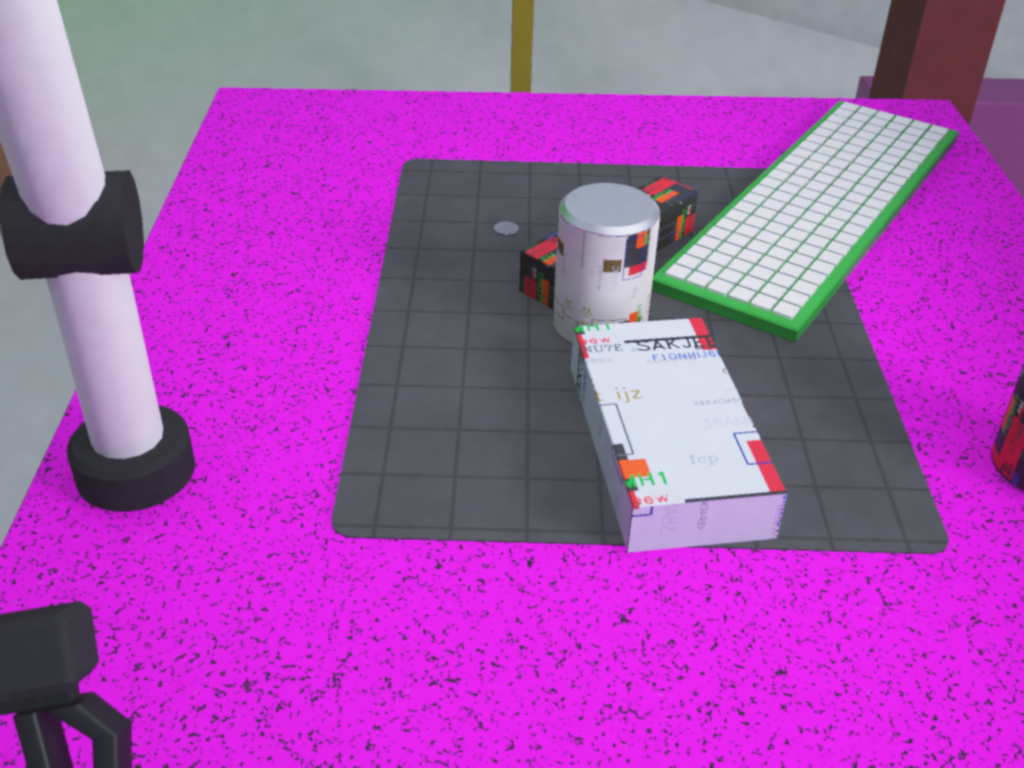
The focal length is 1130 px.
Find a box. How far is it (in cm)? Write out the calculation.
Position in the image: (673, 437)
Edges: (598, 456), (745, 410)
Size in pixels = sqrt((745 - 598)^2 + (456 - 410)^2) = 154 px
Physical size: about 10.2 cm
Depth = focal length * physical size / size in pixels = 1130 * 10.2 / 154 = 74.8 cm
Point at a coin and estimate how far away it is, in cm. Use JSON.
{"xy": [506, 228], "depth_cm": 100.8}
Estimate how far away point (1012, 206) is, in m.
1.069
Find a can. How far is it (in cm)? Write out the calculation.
Position in the image: (604, 257)
Edges: (603, 324), (610, 183)
Size in pixels = sqrt((610 - 603)^2 + (324 - 183)^2) = 141 px
Physical size: about 10.6 cm
Depth = focal length * physical size / size in pixels = 1130 * 10.6 / 141 = 85.0 cm
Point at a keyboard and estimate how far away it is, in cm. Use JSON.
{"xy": [806, 220], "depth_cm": 100.4}
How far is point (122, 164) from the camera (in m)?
2.830
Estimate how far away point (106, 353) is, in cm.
66.3
